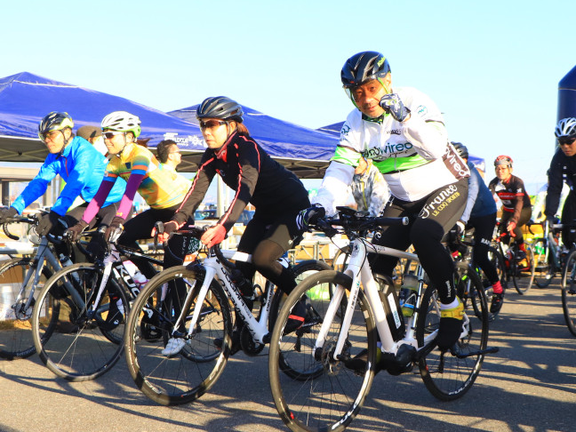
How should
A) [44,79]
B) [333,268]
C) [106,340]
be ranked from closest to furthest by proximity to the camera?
[333,268] → [106,340] → [44,79]

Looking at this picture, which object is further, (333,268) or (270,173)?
(270,173)

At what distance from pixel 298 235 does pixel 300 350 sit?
124 centimetres

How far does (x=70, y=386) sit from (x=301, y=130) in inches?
437

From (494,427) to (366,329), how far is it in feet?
3.04

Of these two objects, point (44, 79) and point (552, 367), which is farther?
point (44, 79)

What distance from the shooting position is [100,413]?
16.8 ft

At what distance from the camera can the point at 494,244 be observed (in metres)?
9.56

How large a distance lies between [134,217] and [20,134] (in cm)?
359

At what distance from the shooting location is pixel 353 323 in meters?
4.51

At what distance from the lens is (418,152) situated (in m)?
5.13

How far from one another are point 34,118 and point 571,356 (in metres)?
7.47

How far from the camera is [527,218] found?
10.2 m

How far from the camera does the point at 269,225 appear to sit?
19.5 feet

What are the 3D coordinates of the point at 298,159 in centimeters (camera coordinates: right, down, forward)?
(19, -102, 1453)

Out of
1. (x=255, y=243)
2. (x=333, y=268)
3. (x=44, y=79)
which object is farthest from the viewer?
(x=44, y=79)

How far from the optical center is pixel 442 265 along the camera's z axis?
16.2 ft

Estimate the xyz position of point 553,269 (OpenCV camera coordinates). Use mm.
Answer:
(4226, 862, 12519)

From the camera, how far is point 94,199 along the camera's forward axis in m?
7.11

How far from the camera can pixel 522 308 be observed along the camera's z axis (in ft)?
33.4

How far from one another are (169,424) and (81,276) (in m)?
1.99

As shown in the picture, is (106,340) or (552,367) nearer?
(552,367)

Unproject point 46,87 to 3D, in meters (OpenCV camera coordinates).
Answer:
(-3.71, -1.99, 12.69)
